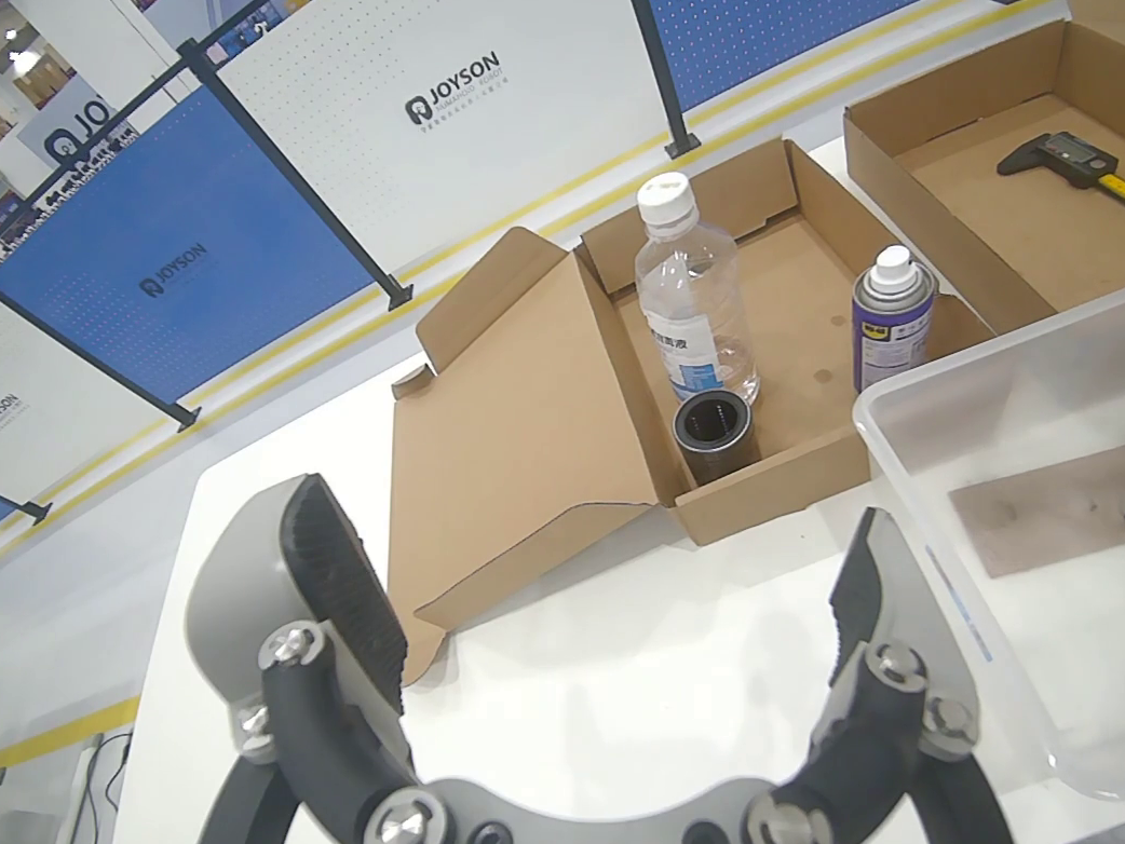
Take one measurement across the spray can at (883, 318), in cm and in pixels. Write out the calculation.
Actual size ≈ 4.3 cm
Endpoints: (852, 318), (931, 318)
Size in the image = 931 - 852 = 79 px
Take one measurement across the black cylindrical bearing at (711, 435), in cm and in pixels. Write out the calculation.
Actual size ≈ 5.0 cm
Endpoints: (679, 450), (752, 416)
Size in the image = sqrt((752 - 679)^2 + (450 - 416)^2) = 81 px
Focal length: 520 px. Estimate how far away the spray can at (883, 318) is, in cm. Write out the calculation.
Depth = focal length * actual size / size in the image = 520 * 4.3 / 79 = 28.3 cm
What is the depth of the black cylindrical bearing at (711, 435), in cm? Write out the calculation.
Depth = focal length * actual size / size in the image = 520 * 5.0 / 81 = 32.1 cm
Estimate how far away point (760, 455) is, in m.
0.380
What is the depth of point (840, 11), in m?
1.916
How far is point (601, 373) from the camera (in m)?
0.400
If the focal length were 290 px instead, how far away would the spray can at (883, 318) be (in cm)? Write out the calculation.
Depth = focal length * actual size / size in the image = 290 * 4.3 / 79 = 15.8 cm
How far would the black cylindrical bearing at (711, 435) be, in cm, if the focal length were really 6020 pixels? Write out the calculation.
Depth = focal length * actual size / size in the image = 6020 * 5.0 / 81 = 371.6 cm
